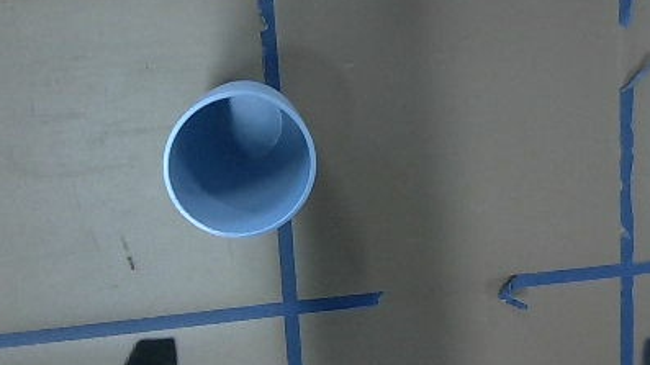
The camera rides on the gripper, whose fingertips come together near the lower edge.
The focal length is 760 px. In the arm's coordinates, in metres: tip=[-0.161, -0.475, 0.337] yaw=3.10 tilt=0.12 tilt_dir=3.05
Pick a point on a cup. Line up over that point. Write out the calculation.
Cup: pixel (239, 148)
Where the gripper would land: (307, 111)
Offset right in the picture ≈ -0.045 m
Offset up in the picture ≈ -0.023 m
Picture right, in the arm's axes = (cos(yaw), sin(yaw)) = (cos(3.10), sin(3.10)) = (-0.999, 0.042)
Picture up, in the arm's axes = (-sin(yaw), cos(yaw)) = (-0.042, -0.999)
Move = offset right × picture right + offset up × picture up = -0.045 × (-0.999, 0.042) + (-0.023) × (-0.042, -0.999) = (0.046, 0.021) m
Goal = tip + move = (-0.161, -0.475) + (0.046, 0.021) = (-0.115, -0.454) m
Length of the move = √(0.046² + 0.021²) = 0.051 m
Lined up before the move (within 0.02 m)? 0.051 ≥ 0.02, so no
